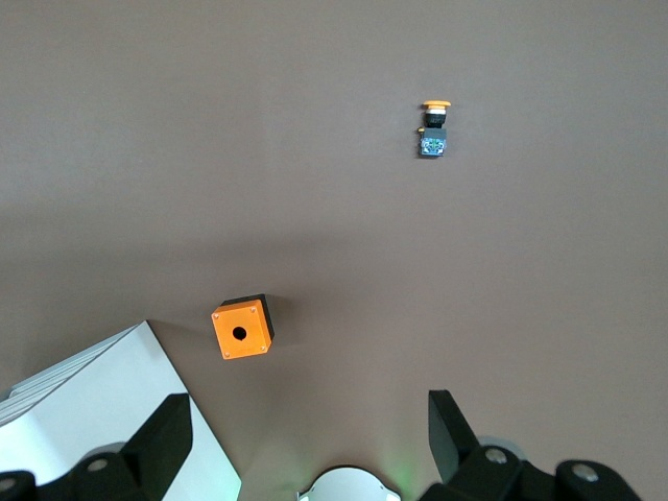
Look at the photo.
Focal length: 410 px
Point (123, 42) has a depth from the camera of 23.4 inches.
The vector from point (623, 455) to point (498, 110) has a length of 25.0 inches.
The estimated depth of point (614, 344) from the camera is 26.0 inches.
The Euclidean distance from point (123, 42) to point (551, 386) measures 34.5 inches.
